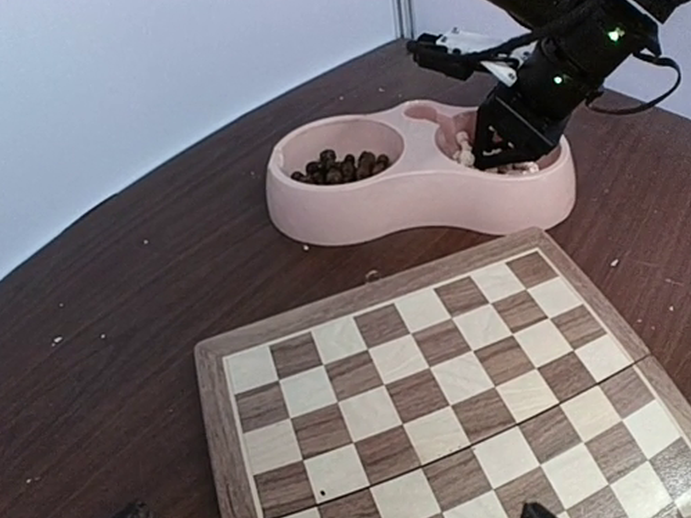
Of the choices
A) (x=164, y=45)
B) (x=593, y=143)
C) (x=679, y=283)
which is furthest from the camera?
(x=164, y=45)

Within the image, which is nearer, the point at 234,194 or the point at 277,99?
the point at 234,194

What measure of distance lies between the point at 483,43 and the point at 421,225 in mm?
170

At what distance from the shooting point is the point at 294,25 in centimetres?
67.4

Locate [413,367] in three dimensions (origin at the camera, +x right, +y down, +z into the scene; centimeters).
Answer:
(4.3, 6.8, 28.5)

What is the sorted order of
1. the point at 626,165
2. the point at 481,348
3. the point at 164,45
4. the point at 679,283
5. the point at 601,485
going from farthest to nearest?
1. the point at 164,45
2. the point at 626,165
3. the point at 679,283
4. the point at 481,348
5. the point at 601,485

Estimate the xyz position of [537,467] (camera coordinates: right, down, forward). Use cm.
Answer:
(10.7, 11.3, 22.4)

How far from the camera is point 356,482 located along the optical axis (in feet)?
0.770

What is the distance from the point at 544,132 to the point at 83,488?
1.439 ft

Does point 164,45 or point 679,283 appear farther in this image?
point 164,45

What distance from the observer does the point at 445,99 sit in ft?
1.963

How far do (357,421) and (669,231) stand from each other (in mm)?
345

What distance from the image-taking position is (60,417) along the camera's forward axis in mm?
314

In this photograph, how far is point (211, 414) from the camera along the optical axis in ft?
0.908

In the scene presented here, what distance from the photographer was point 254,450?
0.839ft

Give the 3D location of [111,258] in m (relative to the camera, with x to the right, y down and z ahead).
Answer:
(-0.246, -0.004, 0.449)

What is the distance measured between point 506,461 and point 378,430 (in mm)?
76

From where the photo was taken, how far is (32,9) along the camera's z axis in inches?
15.62

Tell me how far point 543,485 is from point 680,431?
9.9 cm

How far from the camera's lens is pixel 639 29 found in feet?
0.832

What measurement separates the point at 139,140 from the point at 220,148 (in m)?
0.114

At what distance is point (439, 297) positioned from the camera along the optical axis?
1.060 feet
